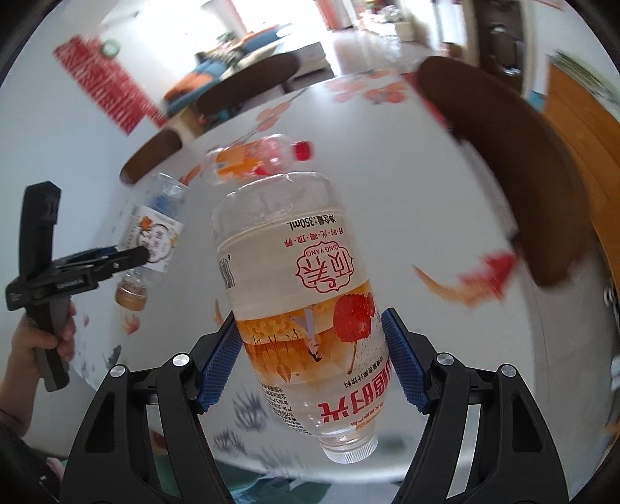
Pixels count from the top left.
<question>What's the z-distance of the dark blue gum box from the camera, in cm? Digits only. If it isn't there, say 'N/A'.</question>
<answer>N/A</answer>
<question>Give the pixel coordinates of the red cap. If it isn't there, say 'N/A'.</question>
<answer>(302, 151)</answer>
